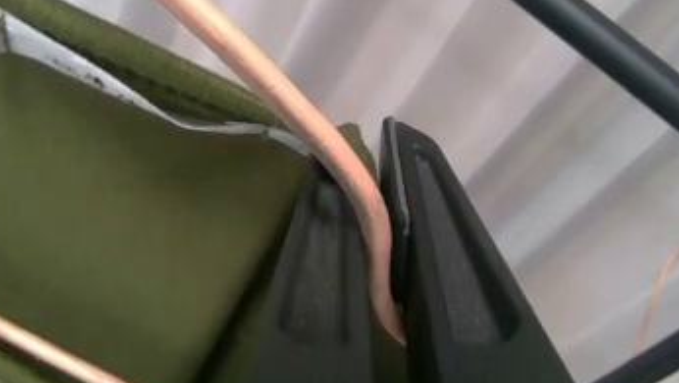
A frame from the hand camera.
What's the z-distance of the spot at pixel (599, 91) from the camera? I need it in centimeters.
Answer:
107.4 centimeters
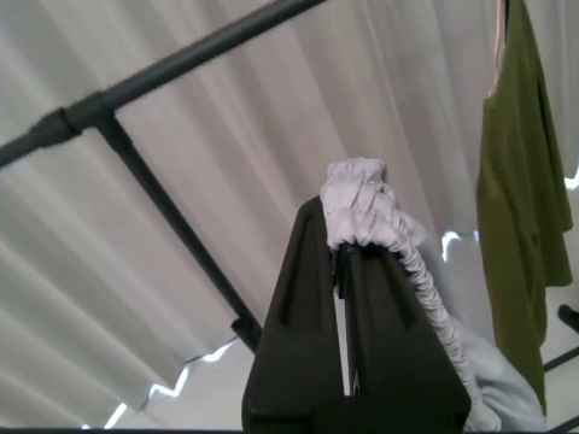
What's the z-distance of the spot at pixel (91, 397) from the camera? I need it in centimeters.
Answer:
149.5 centimeters
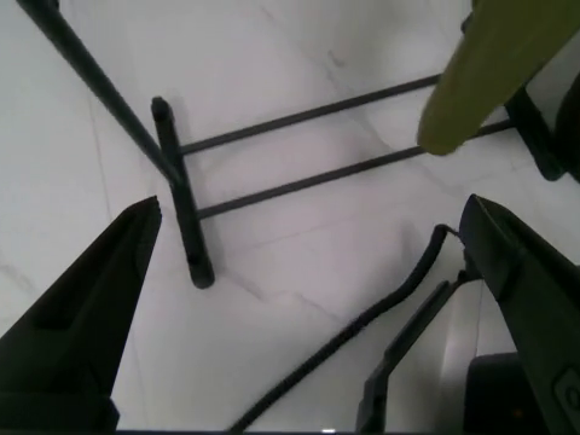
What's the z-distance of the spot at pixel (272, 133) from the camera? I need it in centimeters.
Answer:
81.6 centimeters
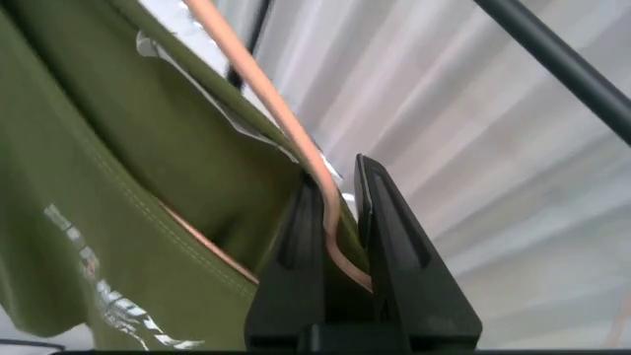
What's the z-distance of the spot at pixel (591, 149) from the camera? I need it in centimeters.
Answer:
87.5 centimeters
